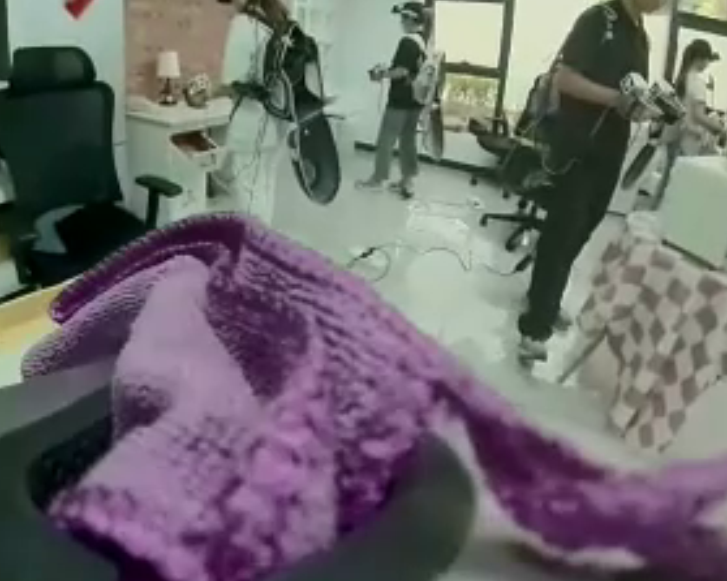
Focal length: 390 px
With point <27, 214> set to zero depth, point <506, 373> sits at 0.9 metres.
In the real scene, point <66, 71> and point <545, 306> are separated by 2.4 metres, point to point.
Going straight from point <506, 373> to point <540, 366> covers 0.2 metres.
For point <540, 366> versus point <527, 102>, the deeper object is point <527, 102>.
